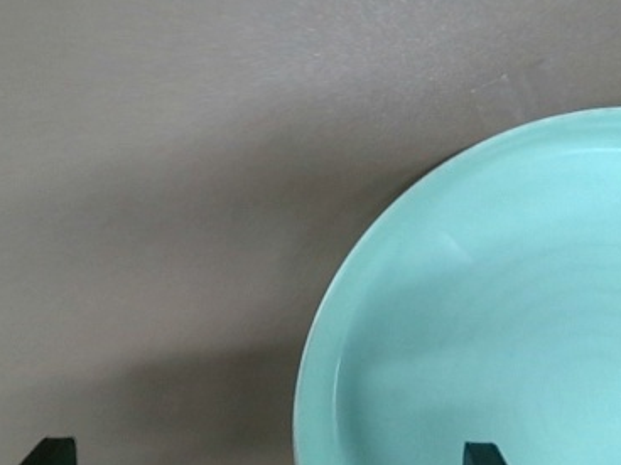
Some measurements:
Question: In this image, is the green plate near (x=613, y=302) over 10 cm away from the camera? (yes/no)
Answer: Yes.

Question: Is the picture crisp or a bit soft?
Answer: A bit soft and grainy

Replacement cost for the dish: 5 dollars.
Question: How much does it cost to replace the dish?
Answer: 5 dollars

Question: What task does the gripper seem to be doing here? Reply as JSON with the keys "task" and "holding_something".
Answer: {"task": "hovering over or approaching a plate on a flat surface", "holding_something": false}

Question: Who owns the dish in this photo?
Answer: Can't tell from the photo

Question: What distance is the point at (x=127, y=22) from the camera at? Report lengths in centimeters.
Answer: Somewhere near 18.7 cm.

